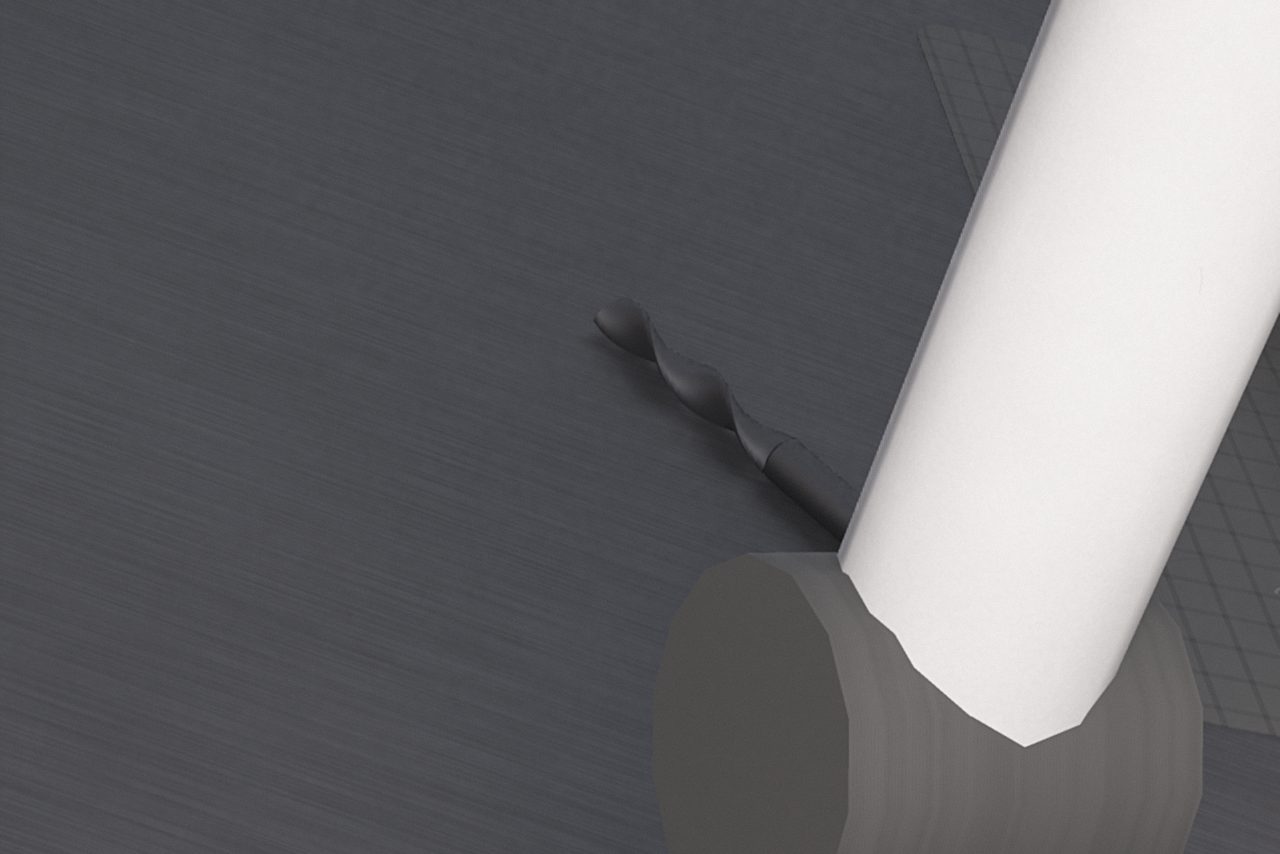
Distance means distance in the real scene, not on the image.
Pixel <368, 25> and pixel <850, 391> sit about 6.9 in from each other.
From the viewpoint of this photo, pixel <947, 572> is 15.3 in away.
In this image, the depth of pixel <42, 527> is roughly 23.5 in.
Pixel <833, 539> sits 26.8 in from the camera.
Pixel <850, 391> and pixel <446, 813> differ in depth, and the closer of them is pixel <446, 813>.
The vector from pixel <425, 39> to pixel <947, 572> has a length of 18.0 in.
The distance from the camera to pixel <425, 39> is 32.2 in.
